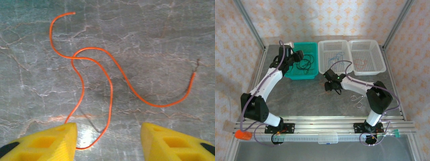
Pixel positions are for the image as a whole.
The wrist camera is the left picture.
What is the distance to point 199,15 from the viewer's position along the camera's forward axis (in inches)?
4.93

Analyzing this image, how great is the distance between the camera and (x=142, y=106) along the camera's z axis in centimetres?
13.8

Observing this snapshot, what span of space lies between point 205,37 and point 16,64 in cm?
20.3

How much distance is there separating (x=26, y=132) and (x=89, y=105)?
0.084m

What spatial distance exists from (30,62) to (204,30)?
18.4cm

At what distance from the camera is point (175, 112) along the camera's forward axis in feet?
0.441

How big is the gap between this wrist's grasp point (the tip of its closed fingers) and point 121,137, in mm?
58

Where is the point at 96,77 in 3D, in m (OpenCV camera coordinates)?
(-0.013, -0.002, 0.140)

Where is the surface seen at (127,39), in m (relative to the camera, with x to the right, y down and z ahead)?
(0.019, -0.040, 0.134)

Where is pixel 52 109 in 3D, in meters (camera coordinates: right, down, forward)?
(-0.064, 0.034, 0.148)

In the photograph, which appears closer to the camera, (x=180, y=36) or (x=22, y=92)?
(x=180, y=36)

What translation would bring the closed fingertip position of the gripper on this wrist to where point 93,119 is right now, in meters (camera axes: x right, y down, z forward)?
(-0.018, 0.009, 0.051)

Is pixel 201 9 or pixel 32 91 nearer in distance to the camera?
pixel 201 9

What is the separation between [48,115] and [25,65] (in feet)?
0.206

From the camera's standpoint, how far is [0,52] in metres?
0.150

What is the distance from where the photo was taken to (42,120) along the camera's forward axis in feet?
0.495

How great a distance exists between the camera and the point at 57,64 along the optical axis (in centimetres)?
14.4

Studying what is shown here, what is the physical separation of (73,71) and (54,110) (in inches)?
1.96

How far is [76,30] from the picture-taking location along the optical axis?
139 mm

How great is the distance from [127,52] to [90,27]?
1.82 inches

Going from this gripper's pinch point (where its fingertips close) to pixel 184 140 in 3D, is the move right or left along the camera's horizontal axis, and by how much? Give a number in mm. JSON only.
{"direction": "right", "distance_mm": 38}

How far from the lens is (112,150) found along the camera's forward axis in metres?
0.145

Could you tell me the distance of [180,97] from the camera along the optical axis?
13.3cm

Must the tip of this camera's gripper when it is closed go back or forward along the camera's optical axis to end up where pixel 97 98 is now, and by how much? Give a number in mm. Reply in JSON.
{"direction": "forward", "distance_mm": 49}
